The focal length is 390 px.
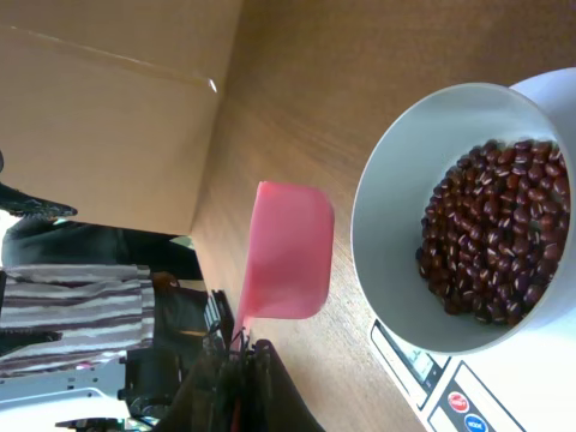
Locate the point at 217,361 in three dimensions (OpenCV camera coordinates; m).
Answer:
(-0.014, 0.029, 0.077)

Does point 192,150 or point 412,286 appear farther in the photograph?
point 192,150

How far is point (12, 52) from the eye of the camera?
72.8 cm

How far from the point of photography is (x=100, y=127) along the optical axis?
84.7cm

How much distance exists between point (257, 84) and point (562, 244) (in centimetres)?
60.5

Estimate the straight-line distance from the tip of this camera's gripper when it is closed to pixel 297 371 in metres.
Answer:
0.379

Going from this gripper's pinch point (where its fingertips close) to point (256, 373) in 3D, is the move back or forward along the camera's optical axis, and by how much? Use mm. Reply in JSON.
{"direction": "back", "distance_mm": 20}

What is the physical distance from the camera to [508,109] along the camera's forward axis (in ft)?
0.597

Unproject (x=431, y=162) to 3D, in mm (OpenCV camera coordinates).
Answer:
(82, -31, 233)

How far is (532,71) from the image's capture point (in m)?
0.248

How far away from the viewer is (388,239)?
240mm

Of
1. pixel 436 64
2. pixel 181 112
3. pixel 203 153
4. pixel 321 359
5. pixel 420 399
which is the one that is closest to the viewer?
pixel 420 399

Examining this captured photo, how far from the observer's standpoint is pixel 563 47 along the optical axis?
0.768ft

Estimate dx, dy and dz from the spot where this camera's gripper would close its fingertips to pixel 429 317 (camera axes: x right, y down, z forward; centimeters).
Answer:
(8.3, 1.8, 11.7)

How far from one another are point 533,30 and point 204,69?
746 millimetres

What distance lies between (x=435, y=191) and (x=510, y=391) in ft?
0.366

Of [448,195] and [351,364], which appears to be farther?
[351,364]

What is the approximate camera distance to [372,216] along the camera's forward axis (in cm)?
24.0

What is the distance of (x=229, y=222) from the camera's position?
0.733 metres

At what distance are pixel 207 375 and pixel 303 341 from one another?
0.389 meters

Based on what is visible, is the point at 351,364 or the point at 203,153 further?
the point at 203,153

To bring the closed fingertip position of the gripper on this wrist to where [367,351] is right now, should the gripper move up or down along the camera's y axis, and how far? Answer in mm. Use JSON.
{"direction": "down", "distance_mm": 82}

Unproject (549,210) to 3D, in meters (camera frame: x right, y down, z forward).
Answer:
(0.112, -0.002, 0.180)

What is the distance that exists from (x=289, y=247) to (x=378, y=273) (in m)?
0.123

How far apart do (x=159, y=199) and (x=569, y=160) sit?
938 millimetres

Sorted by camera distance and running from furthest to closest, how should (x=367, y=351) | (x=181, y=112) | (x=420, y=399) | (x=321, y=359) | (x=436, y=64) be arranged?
(x=181, y=112) > (x=321, y=359) > (x=367, y=351) > (x=436, y=64) > (x=420, y=399)

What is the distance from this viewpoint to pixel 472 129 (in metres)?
0.211
